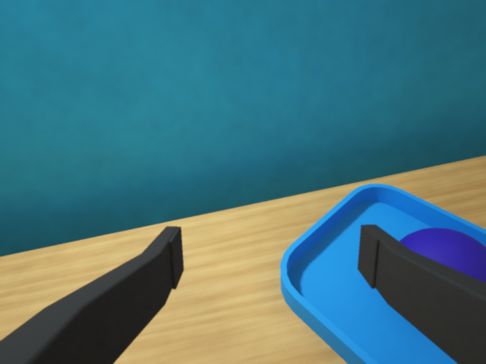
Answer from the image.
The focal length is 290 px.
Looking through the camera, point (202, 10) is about 9.6 in away.
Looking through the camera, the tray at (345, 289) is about 9.2 in away.
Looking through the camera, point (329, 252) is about 10.2 in away.
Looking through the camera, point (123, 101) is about 11.1 in away.
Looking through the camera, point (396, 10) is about 10.8 in away.
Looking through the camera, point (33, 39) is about 9.3 in away.
